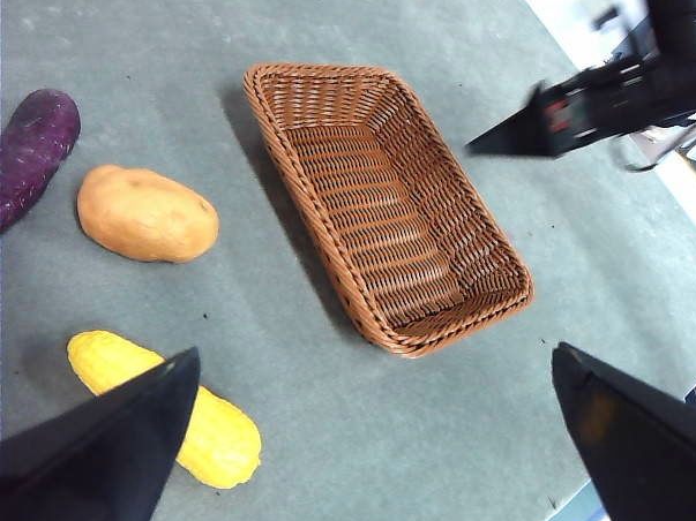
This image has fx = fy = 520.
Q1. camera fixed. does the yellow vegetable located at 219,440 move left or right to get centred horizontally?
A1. right

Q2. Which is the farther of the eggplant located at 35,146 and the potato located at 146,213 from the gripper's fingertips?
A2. eggplant

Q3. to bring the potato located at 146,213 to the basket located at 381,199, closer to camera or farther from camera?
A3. farther

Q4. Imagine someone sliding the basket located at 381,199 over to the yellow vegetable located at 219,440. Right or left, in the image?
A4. left

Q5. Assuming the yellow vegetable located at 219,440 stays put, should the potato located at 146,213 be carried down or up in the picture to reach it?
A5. down

